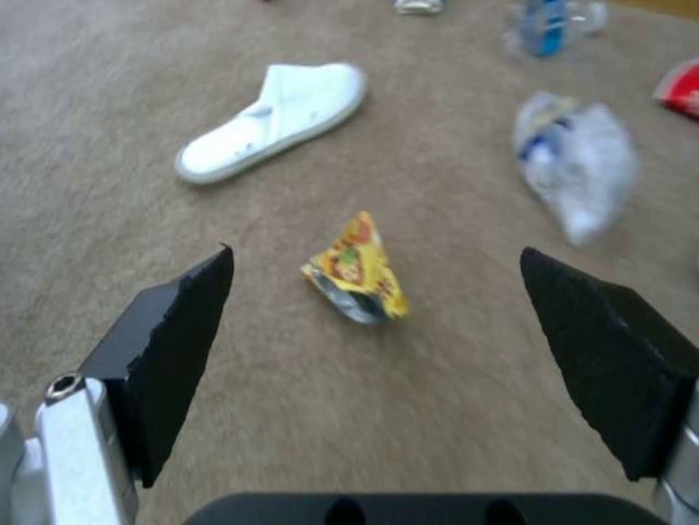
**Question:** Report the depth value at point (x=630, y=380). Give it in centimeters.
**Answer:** 7.8 centimeters.

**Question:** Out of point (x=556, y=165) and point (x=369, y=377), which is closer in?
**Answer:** Point (x=369, y=377).

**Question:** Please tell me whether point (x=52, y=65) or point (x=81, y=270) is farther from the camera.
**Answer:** Point (x=52, y=65).

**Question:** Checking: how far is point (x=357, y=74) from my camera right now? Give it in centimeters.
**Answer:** 46.7 centimeters.

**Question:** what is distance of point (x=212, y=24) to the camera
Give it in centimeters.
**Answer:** 63.8 centimeters.

